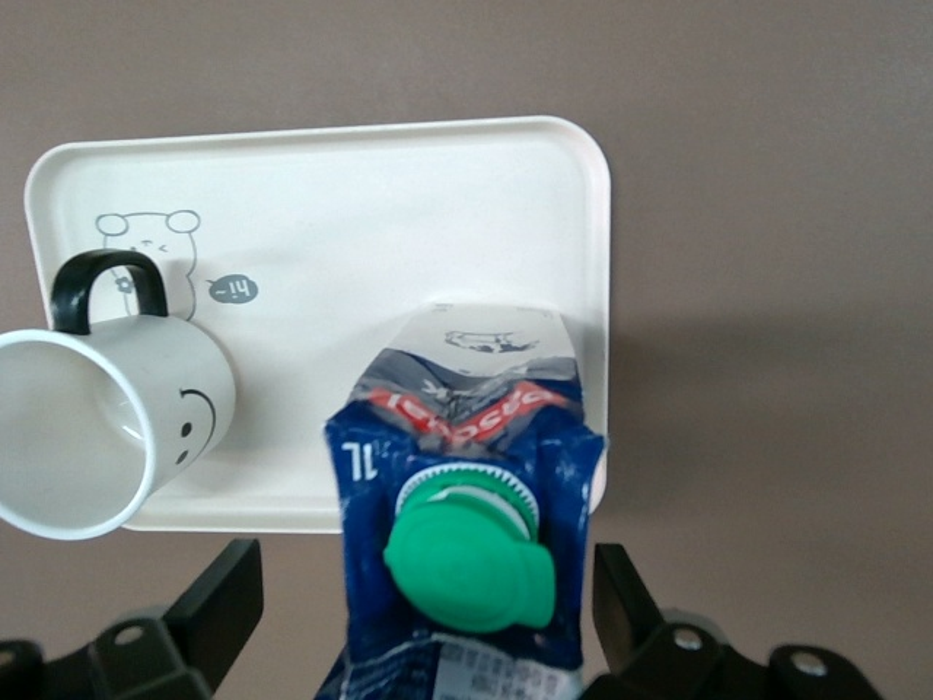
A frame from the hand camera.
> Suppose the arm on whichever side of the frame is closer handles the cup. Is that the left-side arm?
yes
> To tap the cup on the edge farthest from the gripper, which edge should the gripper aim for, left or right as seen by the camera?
left
